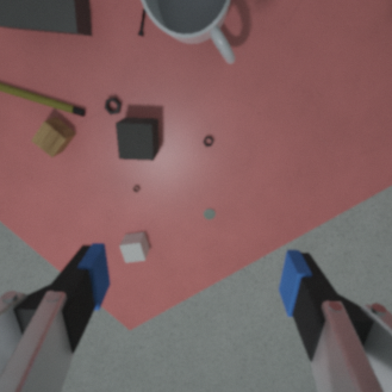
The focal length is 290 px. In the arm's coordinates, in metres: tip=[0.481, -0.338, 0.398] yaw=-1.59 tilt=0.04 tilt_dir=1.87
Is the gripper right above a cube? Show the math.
Cube: at (137, 138)
Where the gripper would land: (207, 134)
Error right in the image ≈ -0.088 m
Error up in the image ≈ 0.001 m
Image right, in the arm's axes = (cos(yaw), sin(yaw)) = (cos(-1.59), sin(-1.59)) = (-0.019, -1.000)
Image up, in the arm's axes = (-sin(yaw), cos(yaw)) = (1.000, -0.019)
Move = error right · image right + error up · image up = -0.088 · (-0.019, -1.000) + 0.001 · (1.000, -0.019) = (0.003, 0.088) m
New position = tip + move = (0.481, -0.338) + (0.003, 0.088) = (0.484, -0.250) m
Distance to move = √(0.003² + 0.088²) = 0.088 m
Lined up (within 0.02 m)? 0.088 ≥ 0.02, so no
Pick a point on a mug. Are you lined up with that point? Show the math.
Mug: at (191, 18)
Where the gripper would land: (207, 134)
Error right in the image ≈ -0.026 m
Error up in the image ≈ 0.133 m
Image right, in the arm's axes = (cos(yaw), sin(yaw)) = (cos(-1.59), sin(-1.59)) = (-0.019, -1.000)
Image up, in the arm's axes = (-sin(yaw), cos(yaw)) = (1.000, -0.019)
Move = error right · image right + error up · image up = -0.026 · (-0.019, -1.000) + 0.133 · (1.000, -0.019) = (0.133, 0.023) m
New position = tip + move = (0.481, -0.338) + (0.133, 0.023) = (0.614, -0.315) m
Distance to move = √(0.133² + 0.023²) = 0.135 m
Lined up (within 0.02 m)? 0.135 ≥ 0.02, so no
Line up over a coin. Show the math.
Coin: at (208, 213)
Where the gripper would land: (207, 134)
Error right in the image ≈ 0.008 m
Error up in the image ≈ -0.121 m
Image right, in the arm's axes = (cos(yaw), sin(yaw)) = (cos(-1.59), sin(-1.59)) = (-0.019, -1.000)
Image up, in the arm's axes = (-sin(yaw), cos(yaw)) = (1.000, -0.019)
Move = error right · image right + error up · image up = 0.008 · (-0.019, -1.000) + (-0.121) · (1.000, -0.019) = (-0.121, -0.006) m
New position = tip + move = (0.481, -0.338) + (-0.121, -0.006) = (0.360, -0.344) m
Distance to move = √((-0.121)² + (-0.006)²) = 0.121 m
Already lined up (within 0.02 m)? 0.121 ≥ 0.02, so no
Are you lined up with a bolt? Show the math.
Bolt: at (142, 24)
Where the gripper would land: (207, 134)
Error right in the image ≈ -0.082 m
Error up in the image ≈ 0.125 m
Image right, in the arm's axes = (cos(yaw), sin(yaw)) = (cos(-1.59), sin(-1.59)) = (-0.019, -1.000)
Image up, in the arm's axes = (-sin(yaw), cos(yaw)) = (1.000, -0.019)
Move = error right · image right + error up · image up = -0.082 · (-0.019, -1.000) + 0.125 · (1.000, -0.019) = (0.127, 0.080) m
New position = tip + move = (0.481, -0.338) + (0.127, 0.080) = (0.608, -0.258) m
Distance to move = √(0.127² + 0.080²) = 0.150 m
Lined up (within 0.02 m)? 0.150 ≥ 0.02, so no
